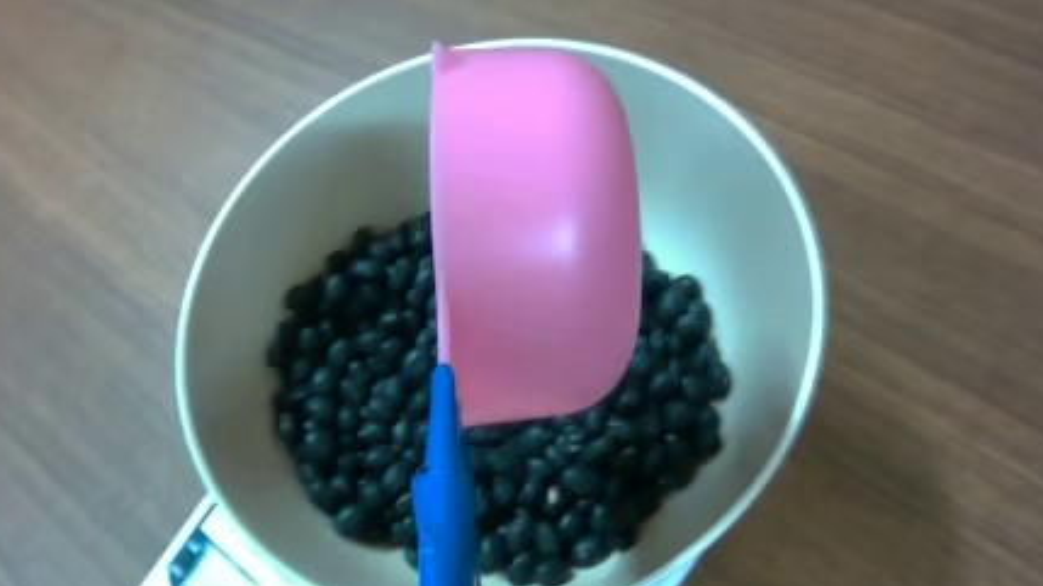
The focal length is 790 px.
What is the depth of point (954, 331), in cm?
27.1
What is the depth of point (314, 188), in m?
0.250
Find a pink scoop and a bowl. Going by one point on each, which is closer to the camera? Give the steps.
Pink scoop: at (536, 210), depth ~ 12.4 cm
Bowl: at (336, 181), depth ~ 25.3 cm
Comparison: 12.4 < 25.3
Closer: pink scoop
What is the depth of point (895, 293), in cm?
28.1
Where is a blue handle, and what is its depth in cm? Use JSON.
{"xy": [443, 485], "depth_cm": 9.0}
